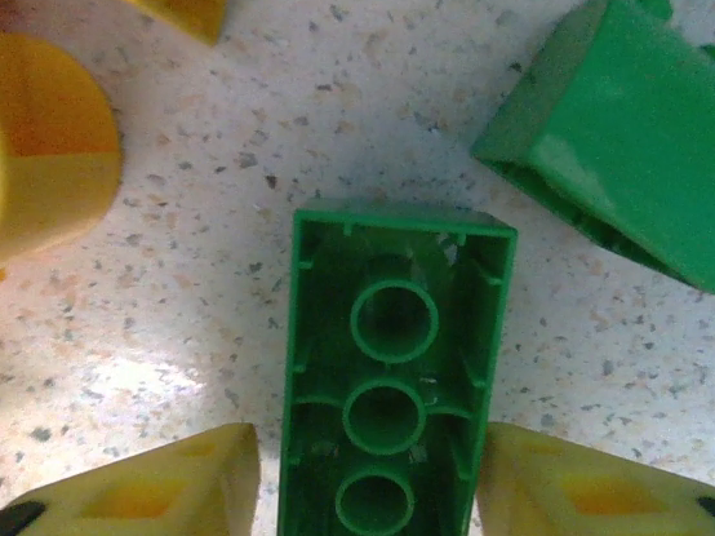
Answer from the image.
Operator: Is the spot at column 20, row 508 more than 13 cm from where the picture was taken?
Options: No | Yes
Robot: No
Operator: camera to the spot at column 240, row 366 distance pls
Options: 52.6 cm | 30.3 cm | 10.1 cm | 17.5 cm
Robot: 10.1 cm
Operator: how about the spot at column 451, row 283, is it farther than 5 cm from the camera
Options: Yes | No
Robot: Yes
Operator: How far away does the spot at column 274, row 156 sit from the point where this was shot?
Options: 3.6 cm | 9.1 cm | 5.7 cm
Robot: 9.1 cm
